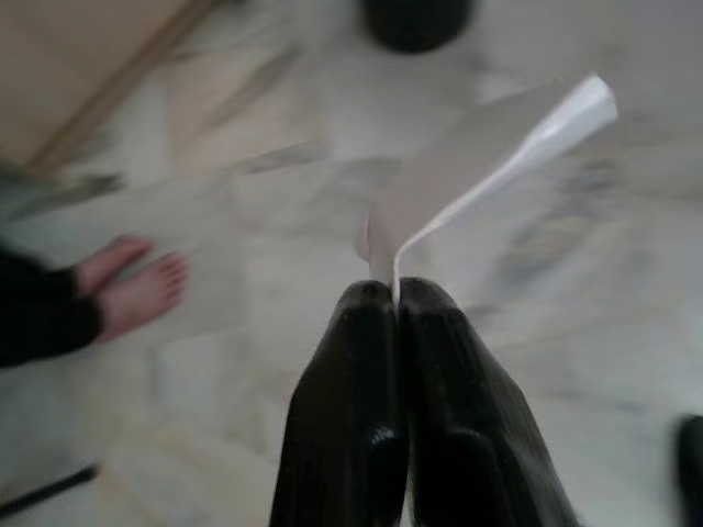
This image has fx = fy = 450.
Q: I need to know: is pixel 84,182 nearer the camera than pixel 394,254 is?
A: no
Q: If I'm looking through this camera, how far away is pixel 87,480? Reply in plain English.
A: 80.7 cm or so.
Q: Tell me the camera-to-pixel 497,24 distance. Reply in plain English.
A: Somewhere near 86.9 cm.
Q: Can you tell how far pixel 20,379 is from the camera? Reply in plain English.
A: About 87.1 cm from the camera.
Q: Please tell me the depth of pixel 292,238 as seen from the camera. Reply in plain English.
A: Looks like 82.2 cm.
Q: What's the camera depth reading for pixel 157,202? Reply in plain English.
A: It's roughly 88.5 cm from the lens.
